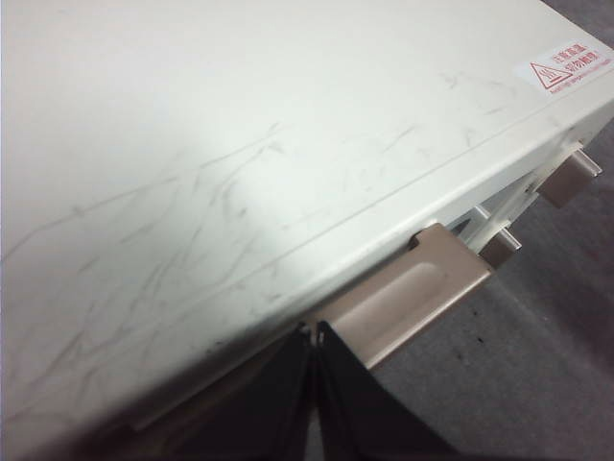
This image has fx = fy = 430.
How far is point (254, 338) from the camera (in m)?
0.124
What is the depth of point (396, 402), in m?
0.079
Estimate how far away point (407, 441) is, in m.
0.068
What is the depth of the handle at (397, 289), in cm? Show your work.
True size ≈ 2.2 cm
Edges: (382, 270), (425, 324)
Size in pixels = √((425 - 382)² + (324 - 270)²) = 69 px
Distance = focal length × true size / size in pixels = 430 × 2.2 / 69 = 13.7 cm
